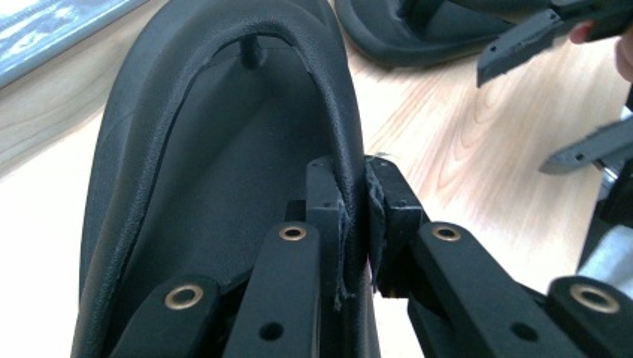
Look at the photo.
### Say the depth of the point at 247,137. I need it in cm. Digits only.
14.2

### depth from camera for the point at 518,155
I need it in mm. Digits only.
269

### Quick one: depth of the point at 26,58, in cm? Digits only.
17.6

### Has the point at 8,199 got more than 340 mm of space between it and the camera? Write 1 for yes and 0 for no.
0

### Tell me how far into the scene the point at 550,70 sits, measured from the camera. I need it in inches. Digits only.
12.5

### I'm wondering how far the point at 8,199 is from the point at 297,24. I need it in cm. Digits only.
17.0

